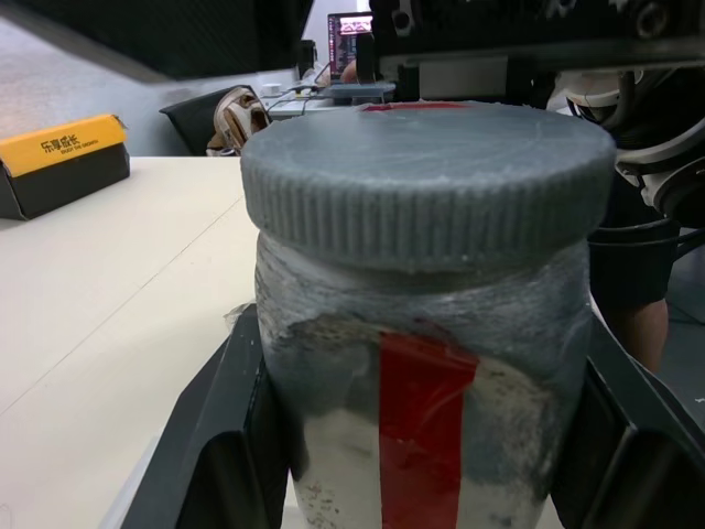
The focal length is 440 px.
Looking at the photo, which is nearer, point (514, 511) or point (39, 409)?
point (514, 511)

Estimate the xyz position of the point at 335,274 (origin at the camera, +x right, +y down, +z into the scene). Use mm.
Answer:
(-2, 1, 54)

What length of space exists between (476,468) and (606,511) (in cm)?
1.9

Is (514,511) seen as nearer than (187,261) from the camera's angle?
Yes

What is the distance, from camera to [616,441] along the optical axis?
0.188ft

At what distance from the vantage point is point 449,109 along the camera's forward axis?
3.01 inches

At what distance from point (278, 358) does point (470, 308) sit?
1.10 inches

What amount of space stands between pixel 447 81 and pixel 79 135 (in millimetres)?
777

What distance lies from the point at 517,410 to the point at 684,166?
0.245m

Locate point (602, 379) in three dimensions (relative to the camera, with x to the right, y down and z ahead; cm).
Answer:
(3.5, 1.6, 6.1)

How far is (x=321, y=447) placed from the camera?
0.065 meters

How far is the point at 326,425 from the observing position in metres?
0.062

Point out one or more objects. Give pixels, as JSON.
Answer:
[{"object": "jar", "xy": [425, 408]}]

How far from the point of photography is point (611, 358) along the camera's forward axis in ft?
0.216

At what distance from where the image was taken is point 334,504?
0.070 meters

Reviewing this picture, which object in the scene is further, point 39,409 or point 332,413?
point 39,409

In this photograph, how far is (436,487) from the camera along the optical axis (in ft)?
0.205

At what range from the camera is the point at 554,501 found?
71 mm
